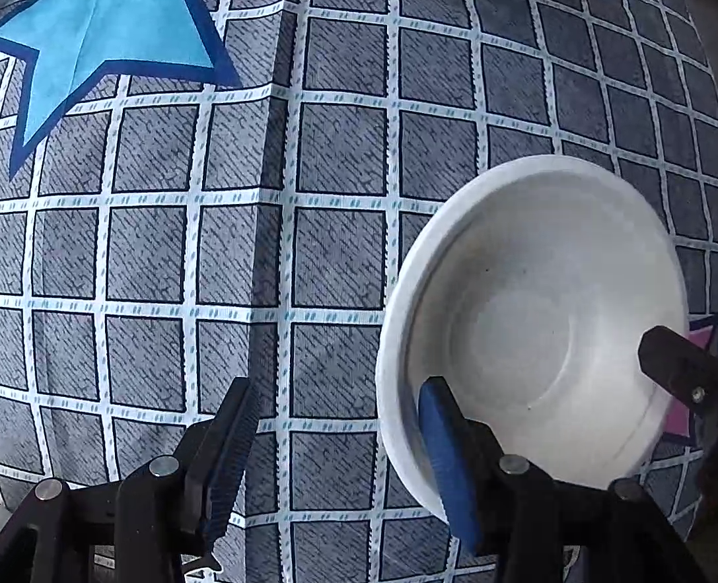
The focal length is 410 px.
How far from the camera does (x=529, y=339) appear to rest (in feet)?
0.493

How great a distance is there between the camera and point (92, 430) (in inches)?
5.41

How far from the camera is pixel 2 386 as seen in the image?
128 millimetres

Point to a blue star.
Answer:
(117, 34)

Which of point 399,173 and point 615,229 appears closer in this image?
point 615,229

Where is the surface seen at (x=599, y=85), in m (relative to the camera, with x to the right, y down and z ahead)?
(0.130, -0.109, 0.169)

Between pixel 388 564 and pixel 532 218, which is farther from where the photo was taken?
pixel 388 564

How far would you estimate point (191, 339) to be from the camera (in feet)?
0.468

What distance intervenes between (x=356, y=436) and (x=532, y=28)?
0.211 metres

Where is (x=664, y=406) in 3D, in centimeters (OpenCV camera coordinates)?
(12.4, 4.6, 12.5)

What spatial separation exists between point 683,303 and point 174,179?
20.1 cm

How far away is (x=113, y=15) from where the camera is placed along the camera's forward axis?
12.7 cm

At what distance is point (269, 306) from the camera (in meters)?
0.146

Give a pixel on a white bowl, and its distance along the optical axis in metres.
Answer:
(533, 331), 0.150 metres

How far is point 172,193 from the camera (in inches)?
5.47

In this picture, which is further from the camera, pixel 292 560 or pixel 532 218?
pixel 292 560

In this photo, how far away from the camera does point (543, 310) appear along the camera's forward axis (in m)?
0.149

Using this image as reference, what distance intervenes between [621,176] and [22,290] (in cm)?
28.8

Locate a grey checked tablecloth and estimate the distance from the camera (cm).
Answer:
(335,258), 15.1 cm

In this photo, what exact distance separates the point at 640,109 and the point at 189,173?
23.7 centimetres
